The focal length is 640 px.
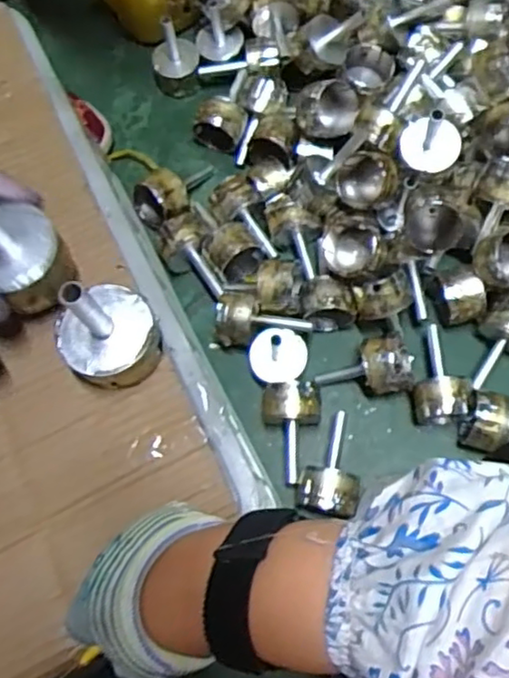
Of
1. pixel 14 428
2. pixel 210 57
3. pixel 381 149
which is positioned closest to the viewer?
pixel 14 428

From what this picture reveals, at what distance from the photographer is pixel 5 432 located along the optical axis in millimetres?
449

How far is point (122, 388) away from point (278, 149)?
1.479 feet

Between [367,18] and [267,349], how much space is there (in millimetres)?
403

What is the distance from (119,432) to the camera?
0.45m

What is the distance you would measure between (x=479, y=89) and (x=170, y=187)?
1.205 feet

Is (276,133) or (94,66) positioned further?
(94,66)

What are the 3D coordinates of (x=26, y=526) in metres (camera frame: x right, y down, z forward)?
(-0.146, 0.120, 0.427)

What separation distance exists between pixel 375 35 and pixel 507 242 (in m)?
0.29

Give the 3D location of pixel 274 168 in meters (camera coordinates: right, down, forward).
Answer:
(0.024, -0.205, 0.764)

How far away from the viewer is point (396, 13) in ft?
2.48

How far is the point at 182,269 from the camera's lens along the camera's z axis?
77.9 centimetres

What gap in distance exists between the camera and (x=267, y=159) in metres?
0.78

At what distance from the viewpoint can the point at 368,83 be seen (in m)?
0.78

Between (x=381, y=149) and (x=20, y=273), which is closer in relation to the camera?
(x=20, y=273)

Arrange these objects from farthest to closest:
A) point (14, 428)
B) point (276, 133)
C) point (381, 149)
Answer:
point (276, 133)
point (381, 149)
point (14, 428)

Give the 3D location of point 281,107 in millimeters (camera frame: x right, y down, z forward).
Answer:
(34, -288, 790)

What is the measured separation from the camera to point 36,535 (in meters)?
0.42

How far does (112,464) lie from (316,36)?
0.59 meters

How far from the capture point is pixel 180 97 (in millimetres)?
864

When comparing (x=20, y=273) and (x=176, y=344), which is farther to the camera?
(x=176, y=344)

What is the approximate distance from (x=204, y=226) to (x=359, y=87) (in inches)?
9.56

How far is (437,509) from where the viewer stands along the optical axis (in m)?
0.24
